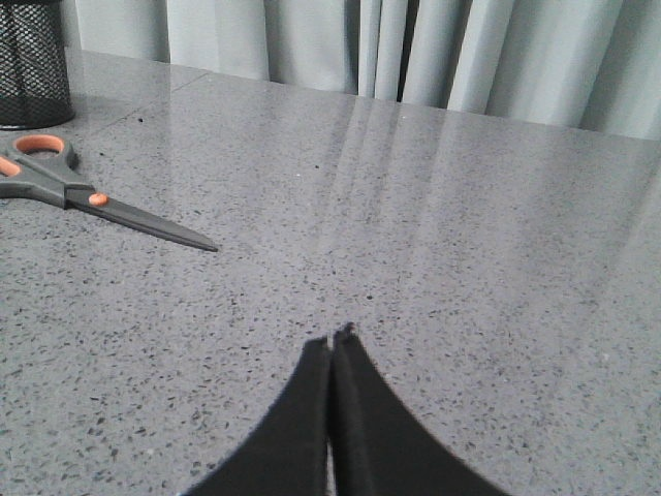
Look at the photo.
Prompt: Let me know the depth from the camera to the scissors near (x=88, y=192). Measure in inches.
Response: 12.1

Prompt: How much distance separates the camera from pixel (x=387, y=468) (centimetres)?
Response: 6.6

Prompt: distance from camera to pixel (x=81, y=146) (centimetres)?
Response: 38.6

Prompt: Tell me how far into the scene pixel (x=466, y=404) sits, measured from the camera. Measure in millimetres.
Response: 203

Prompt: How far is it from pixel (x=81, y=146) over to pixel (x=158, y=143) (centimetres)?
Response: 5.6

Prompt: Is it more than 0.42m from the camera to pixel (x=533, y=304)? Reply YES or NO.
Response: NO

